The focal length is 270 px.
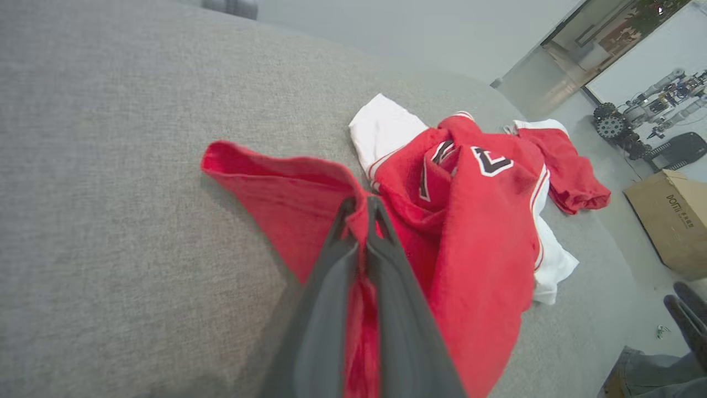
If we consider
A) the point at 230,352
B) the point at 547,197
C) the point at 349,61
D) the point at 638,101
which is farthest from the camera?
the point at 638,101

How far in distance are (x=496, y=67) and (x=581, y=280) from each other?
929 millimetres

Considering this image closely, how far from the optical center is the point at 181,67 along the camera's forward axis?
195mm

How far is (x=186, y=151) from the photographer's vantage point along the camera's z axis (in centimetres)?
16.1

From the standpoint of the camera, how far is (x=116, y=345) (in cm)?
10.6

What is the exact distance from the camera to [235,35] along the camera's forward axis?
9.87 inches

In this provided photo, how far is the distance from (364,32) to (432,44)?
236 mm

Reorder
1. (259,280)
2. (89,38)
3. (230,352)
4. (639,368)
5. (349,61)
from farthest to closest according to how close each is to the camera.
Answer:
(639,368)
(349,61)
(89,38)
(259,280)
(230,352)

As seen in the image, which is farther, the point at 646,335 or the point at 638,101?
the point at 638,101

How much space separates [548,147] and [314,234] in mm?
417

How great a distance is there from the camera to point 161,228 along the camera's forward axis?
13.4 cm

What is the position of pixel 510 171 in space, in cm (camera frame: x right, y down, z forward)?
(10.0, -1.3, 17.1)

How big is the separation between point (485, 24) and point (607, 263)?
2.444 feet

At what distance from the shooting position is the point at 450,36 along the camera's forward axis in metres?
0.80

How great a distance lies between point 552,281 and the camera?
0.23 metres

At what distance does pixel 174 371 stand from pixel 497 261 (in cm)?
15.9

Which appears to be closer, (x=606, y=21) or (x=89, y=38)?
(x=89, y=38)

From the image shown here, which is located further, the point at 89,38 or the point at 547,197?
the point at 547,197

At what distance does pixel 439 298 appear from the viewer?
118mm

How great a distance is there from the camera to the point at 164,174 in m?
0.15

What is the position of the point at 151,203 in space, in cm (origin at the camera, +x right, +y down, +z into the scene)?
(-10.5, 0.6, 13.7)

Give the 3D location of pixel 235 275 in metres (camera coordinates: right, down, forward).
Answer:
(-0.061, 0.044, 0.139)

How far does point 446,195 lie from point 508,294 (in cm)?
6.4
